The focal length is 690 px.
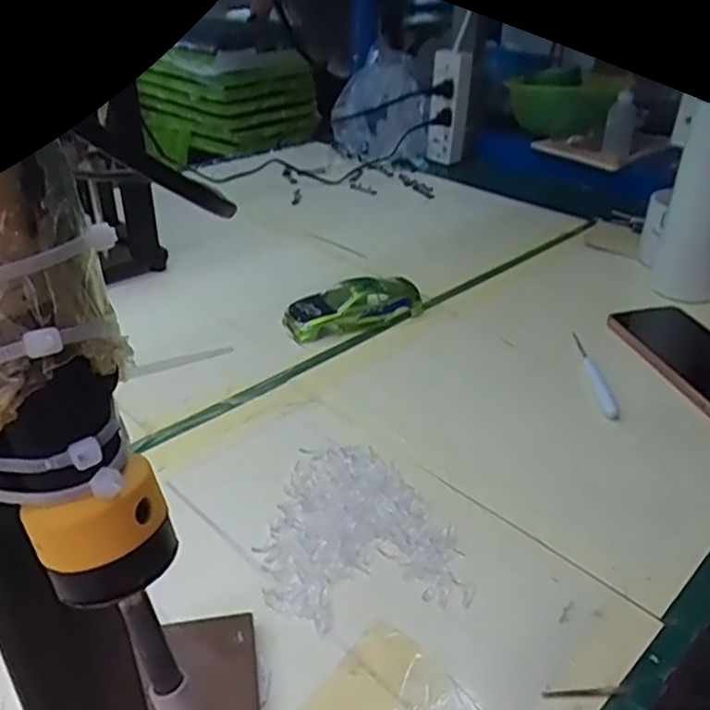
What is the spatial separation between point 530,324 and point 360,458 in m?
0.241

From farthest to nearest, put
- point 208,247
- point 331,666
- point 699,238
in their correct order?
point 208,247 > point 699,238 > point 331,666

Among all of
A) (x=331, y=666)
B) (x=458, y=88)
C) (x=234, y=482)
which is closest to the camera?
(x=331, y=666)

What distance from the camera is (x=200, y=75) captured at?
6.409ft

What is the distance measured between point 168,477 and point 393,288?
290mm

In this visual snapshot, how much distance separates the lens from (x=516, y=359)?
596 mm

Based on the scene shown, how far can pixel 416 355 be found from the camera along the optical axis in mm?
595

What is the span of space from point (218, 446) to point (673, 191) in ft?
1.619

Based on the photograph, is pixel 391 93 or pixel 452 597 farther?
pixel 391 93

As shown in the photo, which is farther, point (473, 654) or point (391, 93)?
point (391, 93)

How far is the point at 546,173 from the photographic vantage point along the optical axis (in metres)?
0.956

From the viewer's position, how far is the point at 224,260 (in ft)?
2.477

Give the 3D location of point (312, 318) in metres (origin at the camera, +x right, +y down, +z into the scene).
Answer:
(-0.038, -0.033, 0.612)

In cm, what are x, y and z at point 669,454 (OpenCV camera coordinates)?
(22.4, 7.1, 48.9)

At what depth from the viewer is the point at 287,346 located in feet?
2.004

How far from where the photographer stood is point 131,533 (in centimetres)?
14.3

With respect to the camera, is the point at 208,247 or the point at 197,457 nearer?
the point at 197,457

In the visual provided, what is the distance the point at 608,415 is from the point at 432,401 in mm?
135

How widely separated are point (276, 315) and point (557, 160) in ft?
1.632

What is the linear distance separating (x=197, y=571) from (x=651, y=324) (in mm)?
488

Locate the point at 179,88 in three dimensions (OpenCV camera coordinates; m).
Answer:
(-0.517, -0.786, 2.024)

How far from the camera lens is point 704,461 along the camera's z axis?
478 mm

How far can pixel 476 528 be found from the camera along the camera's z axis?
0.426m
